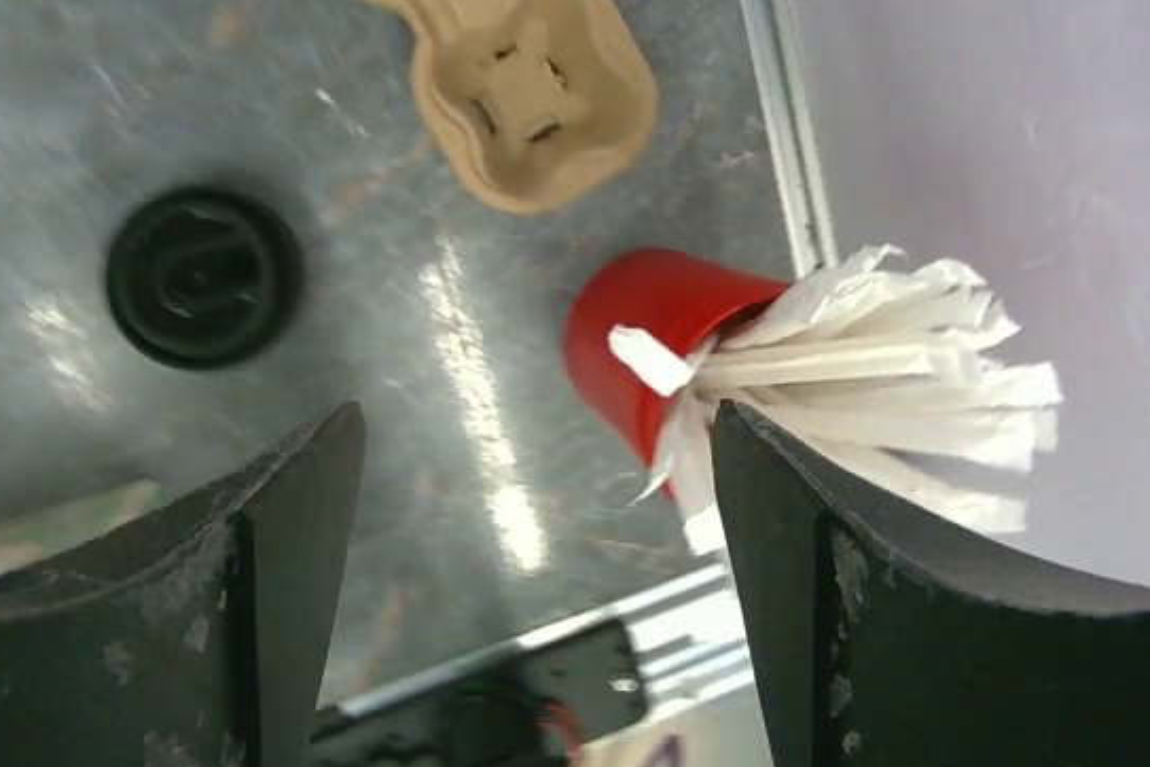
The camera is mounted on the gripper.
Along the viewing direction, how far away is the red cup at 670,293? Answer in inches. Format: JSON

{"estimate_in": 14.4}

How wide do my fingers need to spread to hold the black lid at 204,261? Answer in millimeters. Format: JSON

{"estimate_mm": 84}

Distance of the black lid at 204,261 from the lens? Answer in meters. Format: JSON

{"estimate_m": 0.380}

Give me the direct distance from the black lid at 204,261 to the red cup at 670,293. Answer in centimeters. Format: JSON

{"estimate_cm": 21.3}

